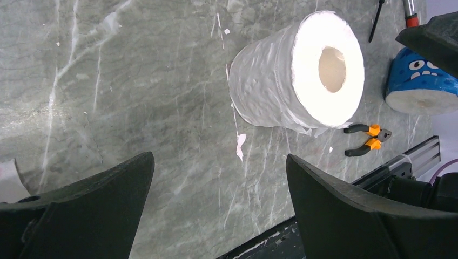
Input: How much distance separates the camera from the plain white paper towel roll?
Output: About 185 millimetres.
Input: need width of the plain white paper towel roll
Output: About 95 millimetres.
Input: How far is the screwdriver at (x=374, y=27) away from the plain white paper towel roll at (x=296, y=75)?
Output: About 357 millimetres.
